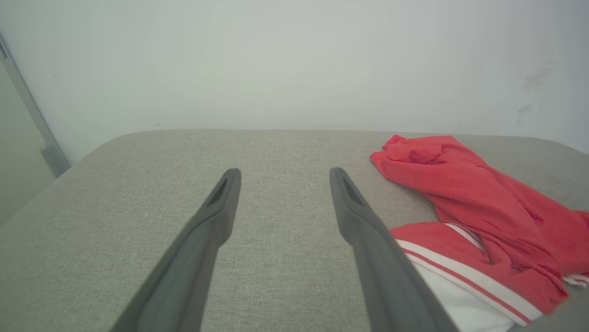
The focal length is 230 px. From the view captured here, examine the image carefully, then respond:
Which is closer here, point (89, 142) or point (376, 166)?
point (376, 166)

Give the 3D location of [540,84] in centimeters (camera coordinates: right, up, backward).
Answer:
(73.8, 22.1, -62.3)

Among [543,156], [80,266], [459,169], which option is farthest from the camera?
[543,156]

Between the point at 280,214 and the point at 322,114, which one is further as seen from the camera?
the point at 322,114

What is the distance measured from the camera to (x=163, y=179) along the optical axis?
32.5 cm

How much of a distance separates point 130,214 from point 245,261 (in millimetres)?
161

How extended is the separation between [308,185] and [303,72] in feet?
1.22

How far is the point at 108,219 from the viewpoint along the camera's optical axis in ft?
0.86

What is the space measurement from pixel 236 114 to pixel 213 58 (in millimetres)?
152

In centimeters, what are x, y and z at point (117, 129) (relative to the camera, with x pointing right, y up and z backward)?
(-51.0, 8.6, -64.5)

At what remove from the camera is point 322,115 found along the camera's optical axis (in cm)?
64.9

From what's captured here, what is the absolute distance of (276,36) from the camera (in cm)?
53.7

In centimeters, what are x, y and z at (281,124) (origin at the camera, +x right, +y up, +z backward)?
(-3.2, 9.9, -65.7)

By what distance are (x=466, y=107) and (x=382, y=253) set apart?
78.7cm

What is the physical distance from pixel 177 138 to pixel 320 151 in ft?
0.93

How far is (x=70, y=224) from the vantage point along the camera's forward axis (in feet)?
0.84

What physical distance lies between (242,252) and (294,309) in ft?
0.24

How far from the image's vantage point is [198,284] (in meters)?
0.06

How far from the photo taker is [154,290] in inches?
2.13

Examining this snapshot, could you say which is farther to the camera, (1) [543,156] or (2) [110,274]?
(1) [543,156]

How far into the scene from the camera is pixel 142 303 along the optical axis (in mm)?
52

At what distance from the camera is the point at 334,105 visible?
63.3cm

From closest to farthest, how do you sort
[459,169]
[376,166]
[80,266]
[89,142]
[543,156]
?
[80,266], [459,169], [376,166], [543,156], [89,142]
